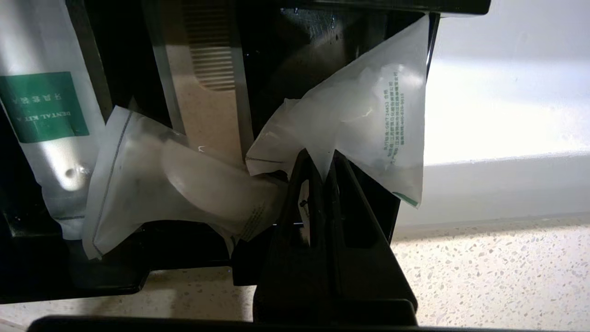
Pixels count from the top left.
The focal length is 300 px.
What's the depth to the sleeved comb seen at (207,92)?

14.1cm.

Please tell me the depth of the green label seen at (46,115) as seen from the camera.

12.9cm.

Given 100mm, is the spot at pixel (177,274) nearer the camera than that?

No.

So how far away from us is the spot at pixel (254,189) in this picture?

14.8cm.

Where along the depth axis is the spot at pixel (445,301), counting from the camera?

24.9cm.

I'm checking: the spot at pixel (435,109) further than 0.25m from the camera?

Yes.

